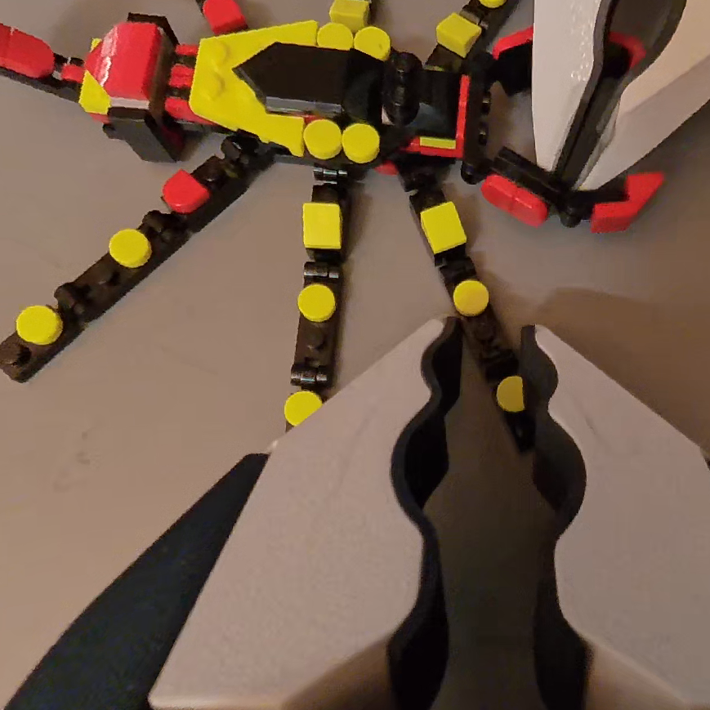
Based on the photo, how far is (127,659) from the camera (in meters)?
0.07

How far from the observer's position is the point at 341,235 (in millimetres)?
153

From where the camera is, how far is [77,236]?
6.67 inches

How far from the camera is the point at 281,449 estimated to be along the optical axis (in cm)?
10.3

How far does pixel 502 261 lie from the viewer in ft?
0.51

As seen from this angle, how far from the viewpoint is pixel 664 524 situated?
0.250ft
